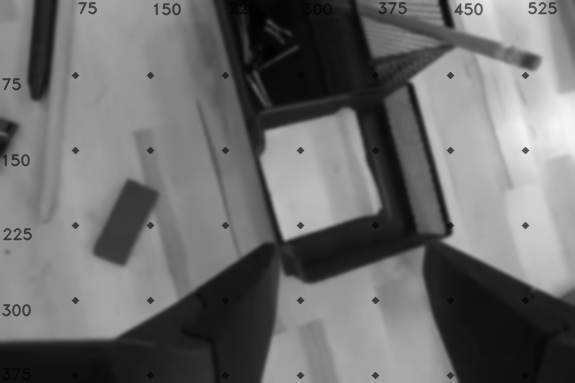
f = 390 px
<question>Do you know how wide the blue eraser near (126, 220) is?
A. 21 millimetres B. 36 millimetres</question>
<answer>A</answer>
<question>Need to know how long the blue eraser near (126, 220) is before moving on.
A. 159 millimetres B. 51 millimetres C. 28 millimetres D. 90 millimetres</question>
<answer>B</answer>
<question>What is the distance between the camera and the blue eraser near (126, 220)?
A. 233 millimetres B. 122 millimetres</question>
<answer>A</answer>
